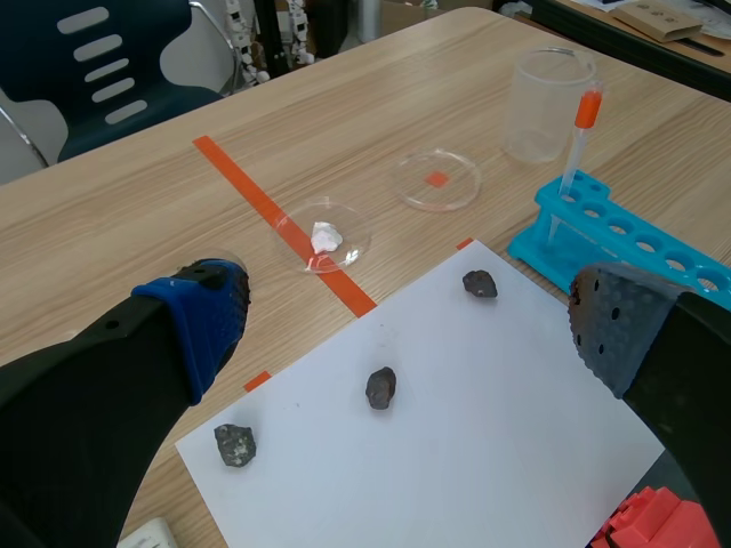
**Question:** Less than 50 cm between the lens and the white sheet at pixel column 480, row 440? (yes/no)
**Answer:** yes

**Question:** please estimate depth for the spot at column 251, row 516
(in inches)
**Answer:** The depth is 10.7 in.

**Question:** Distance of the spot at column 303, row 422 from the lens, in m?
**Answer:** Approximately 0.309 m.

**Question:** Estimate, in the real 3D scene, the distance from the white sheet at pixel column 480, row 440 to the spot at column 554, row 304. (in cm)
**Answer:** Approximately 13.5 cm.

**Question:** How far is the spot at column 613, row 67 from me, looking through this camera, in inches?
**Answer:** Maybe 24.1 in.

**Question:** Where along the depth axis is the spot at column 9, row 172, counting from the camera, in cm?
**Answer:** Approximately 138.5 cm.

